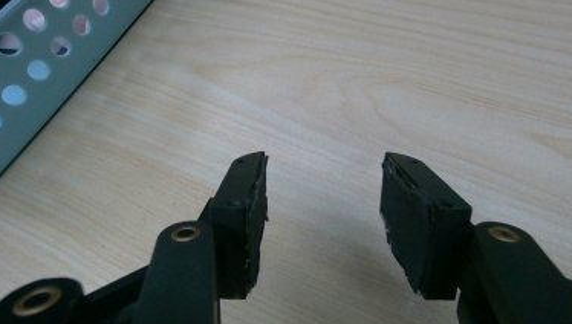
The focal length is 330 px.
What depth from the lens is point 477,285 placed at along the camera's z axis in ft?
0.210

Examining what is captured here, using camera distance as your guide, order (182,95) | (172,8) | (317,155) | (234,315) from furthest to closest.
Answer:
(172,8) > (182,95) > (317,155) > (234,315)

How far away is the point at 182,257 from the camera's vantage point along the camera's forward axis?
0.206ft

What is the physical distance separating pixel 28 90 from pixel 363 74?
15.3cm

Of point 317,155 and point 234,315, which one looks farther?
point 317,155

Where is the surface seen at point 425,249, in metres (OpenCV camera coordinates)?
(0.031, 0.019, 0.072)

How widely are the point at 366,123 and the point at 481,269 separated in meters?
0.094

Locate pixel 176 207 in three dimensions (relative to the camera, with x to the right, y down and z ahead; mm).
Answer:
(-46, 19, 141)

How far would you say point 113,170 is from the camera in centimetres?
15.2

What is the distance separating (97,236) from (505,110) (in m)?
0.182

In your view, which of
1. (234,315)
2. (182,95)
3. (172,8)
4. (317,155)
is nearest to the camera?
(234,315)

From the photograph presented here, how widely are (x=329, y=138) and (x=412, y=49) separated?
0.210ft

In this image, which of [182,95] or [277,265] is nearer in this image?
[277,265]

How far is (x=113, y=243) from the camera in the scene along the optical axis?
0.138 metres

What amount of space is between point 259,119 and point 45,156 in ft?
0.339

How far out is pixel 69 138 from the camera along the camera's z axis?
6.42 inches

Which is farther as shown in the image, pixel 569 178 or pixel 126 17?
pixel 126 17

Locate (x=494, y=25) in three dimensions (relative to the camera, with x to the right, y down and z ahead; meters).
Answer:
(0.105, -0.069, 0.161)

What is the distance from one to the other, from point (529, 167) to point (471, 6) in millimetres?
92

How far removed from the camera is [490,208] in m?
0.125

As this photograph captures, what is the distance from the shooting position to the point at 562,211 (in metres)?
0.121

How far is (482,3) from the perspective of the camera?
0.168 meters

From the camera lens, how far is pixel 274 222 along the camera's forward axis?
0.133 metres
